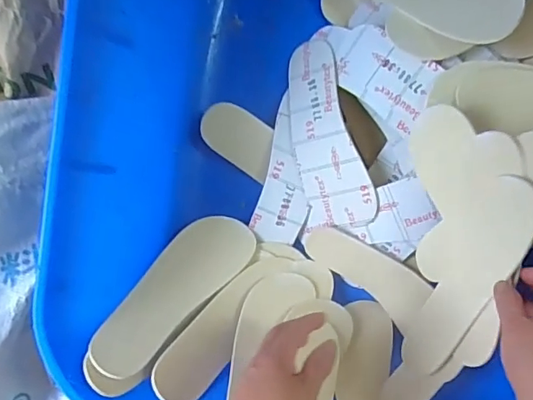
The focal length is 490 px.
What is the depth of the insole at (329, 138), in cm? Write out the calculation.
Edge pixels: (314, 39), (345, 227)
Actual size ≈ 21.6 cm
Size in the image = √((345 - 314)² + (227 - 39)²) = 191 px
Distance = focal length × actual size / size in the image = 490 × 21.6 / 191 = 55.4 cm
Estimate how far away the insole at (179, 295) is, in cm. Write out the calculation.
Edge pixels: (239, 221), (95, 367)
Actual size ≈ 21.8 cm
Size in the image = √((239 - 95)² + (367 - 221)²) = 205 px
Distance = focal length × actual size / size in the image = 490 × 21.8 / 205 = 52.1 cm
